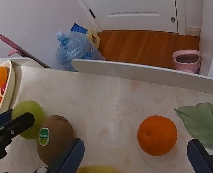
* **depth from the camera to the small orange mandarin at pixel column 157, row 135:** 10.7 centimetres
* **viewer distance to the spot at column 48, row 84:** 23.9 centimetres
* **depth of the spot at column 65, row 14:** 109.0 centimetres
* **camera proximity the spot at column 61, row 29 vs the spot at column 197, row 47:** The spot at column 197, row 47
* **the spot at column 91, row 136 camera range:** 16.3 centimetres
